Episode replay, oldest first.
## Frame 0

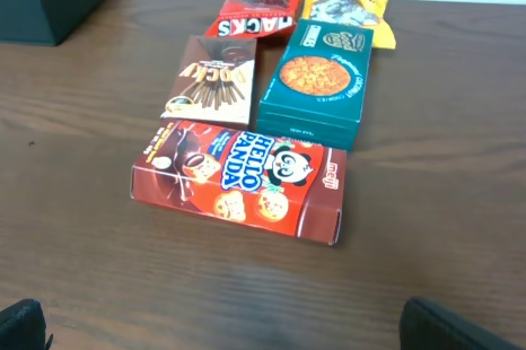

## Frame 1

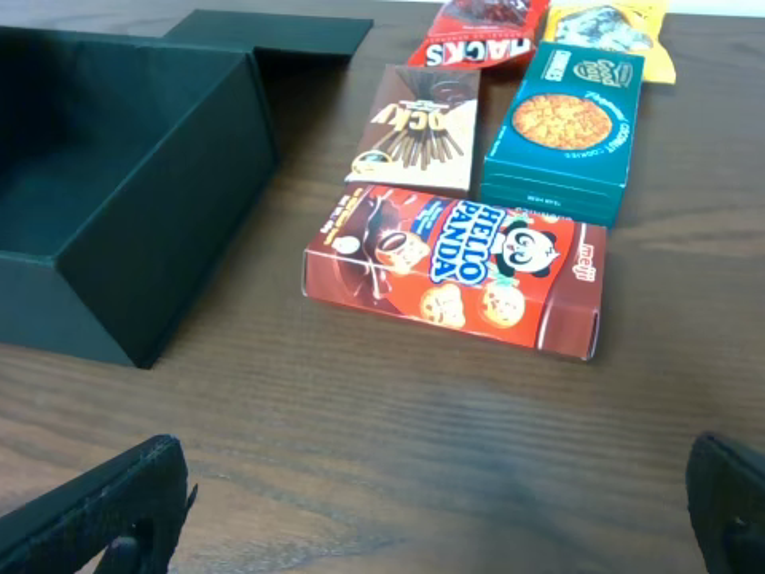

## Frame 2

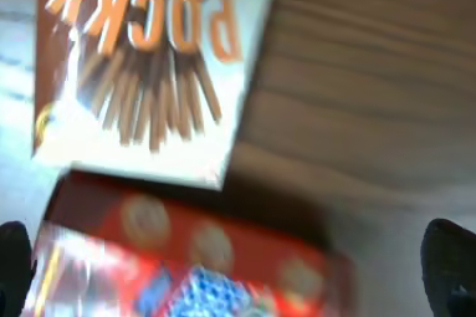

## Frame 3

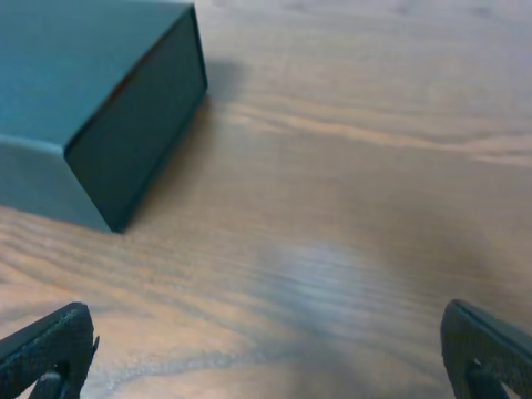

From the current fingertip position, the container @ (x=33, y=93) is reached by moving 0.14 meters to the left, 0.04 meters up and 0.15 meters forward.
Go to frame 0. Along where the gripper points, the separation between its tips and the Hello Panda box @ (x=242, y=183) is 0.15 meters.
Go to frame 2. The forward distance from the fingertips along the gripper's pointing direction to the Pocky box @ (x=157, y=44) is 0.06 meters.
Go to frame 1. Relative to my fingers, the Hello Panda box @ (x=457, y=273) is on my right.
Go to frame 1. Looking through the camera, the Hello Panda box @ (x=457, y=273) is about 0.24 meters away.
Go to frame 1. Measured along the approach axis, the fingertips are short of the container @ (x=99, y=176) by 0.29 meters.
